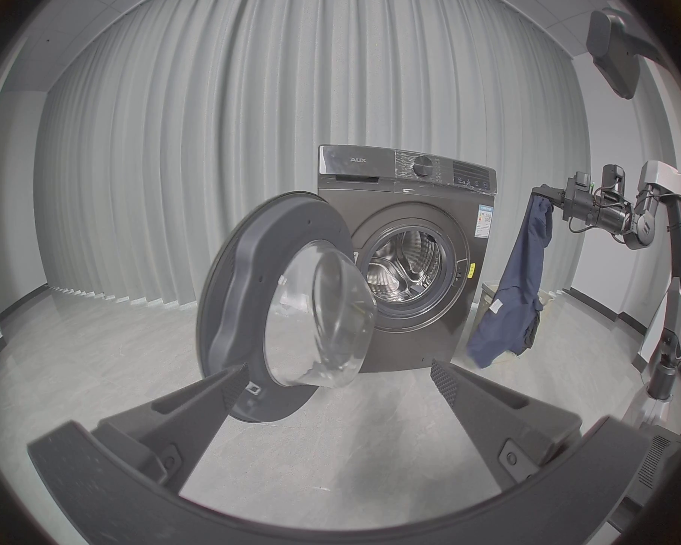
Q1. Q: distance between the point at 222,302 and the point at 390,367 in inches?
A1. 29.9

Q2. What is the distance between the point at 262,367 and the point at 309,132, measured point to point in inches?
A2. 41.9

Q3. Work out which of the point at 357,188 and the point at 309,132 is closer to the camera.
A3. point at 357,188

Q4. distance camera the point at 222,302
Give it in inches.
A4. 8.3

